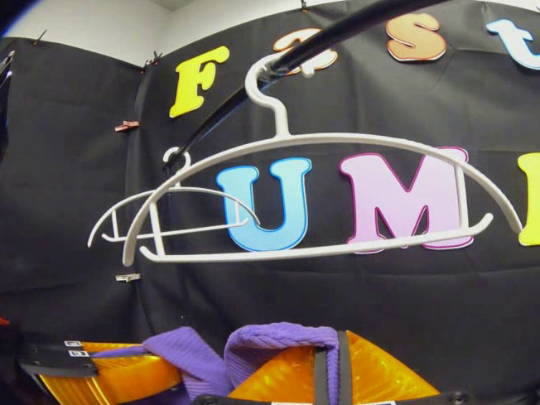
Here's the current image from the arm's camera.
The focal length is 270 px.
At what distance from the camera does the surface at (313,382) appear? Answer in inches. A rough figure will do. 3 inches
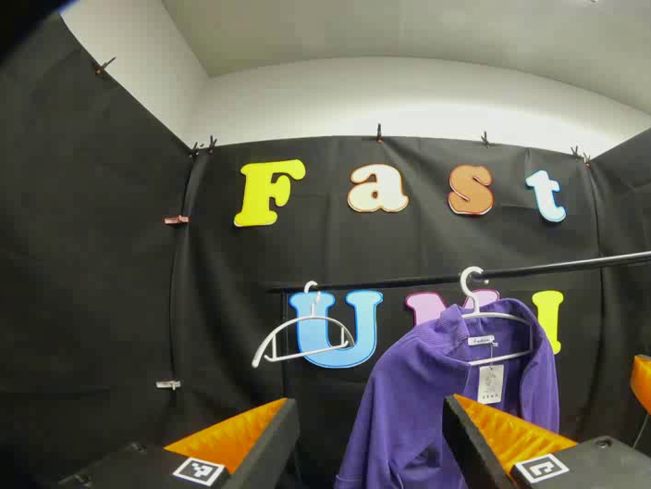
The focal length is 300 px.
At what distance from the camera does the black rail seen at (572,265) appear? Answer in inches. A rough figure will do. 15 inches
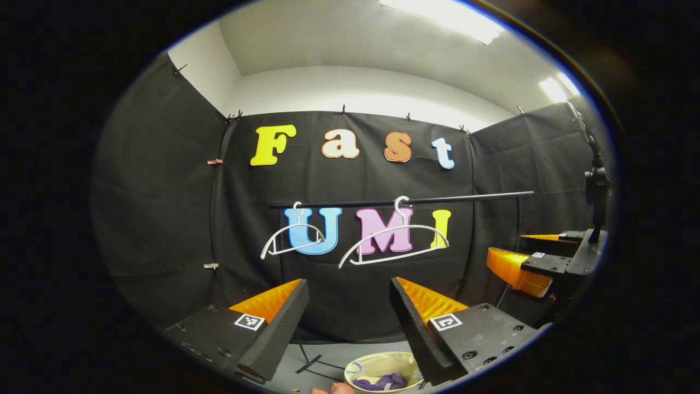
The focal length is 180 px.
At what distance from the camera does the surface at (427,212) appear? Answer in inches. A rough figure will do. 41 inches
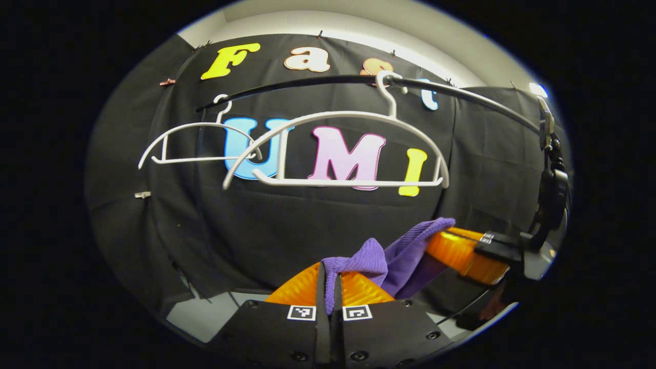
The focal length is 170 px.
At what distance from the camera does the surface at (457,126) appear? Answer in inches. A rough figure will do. 32 inches
